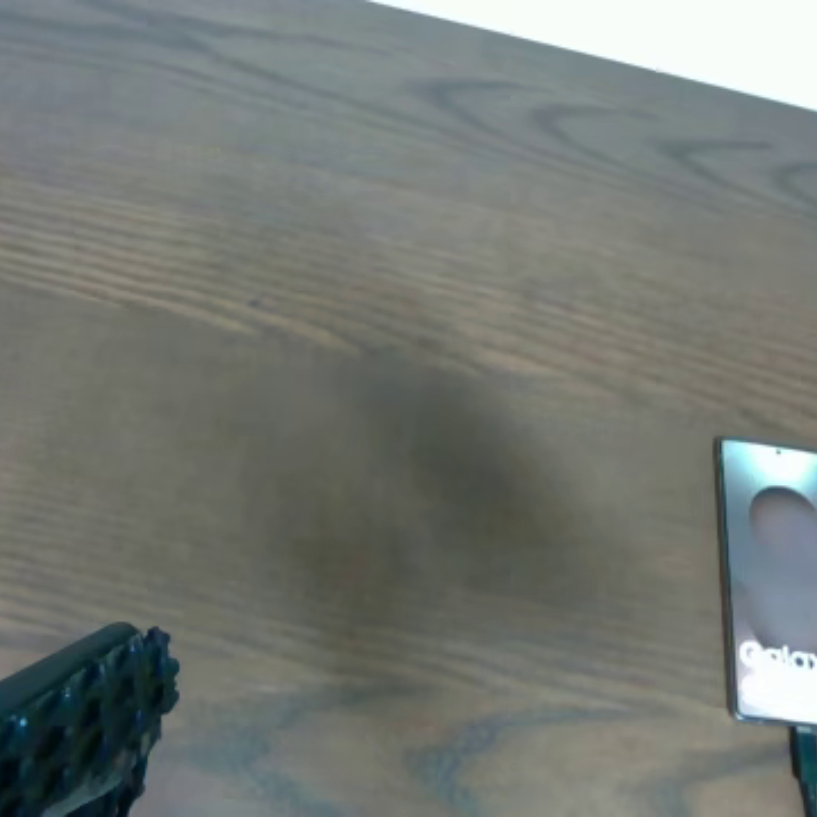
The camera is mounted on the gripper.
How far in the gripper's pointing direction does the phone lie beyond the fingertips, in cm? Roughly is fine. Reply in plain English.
Roughly 25 cm ahead of the tips.
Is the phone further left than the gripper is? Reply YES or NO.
NO
